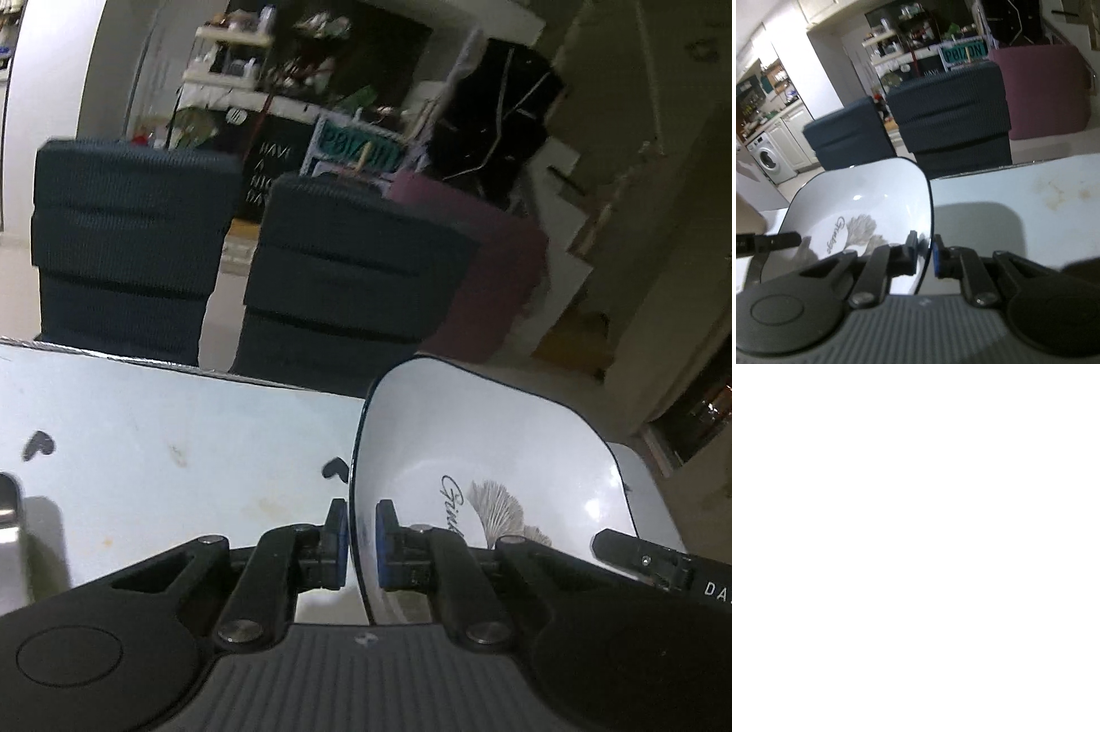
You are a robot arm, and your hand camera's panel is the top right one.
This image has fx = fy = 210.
Which has the larger distance to the camera, the table at (1051, 224) or the spot at pixel (863, 58)?
=> the spot at pixel (863, 58)
If I drew a straight line from the table at (1051, 224) to the spot at pixel (851, 60), how long would it be?
=> approx. 2.36 m
I need to know which is nearer the camera, the spot at pixel (784, 43) or the spot at pixel (859, 40).
=> the spot at pixel (784, 43)
The spot at pixel (1055, 67) is how far from the camera?
=> approx. 1.17 m
Please tell me whether the spot at pixel (1074, 206) or the spot at pixel (811, 94) is farther from the camera.
=> the spot at pixel (811, 94)
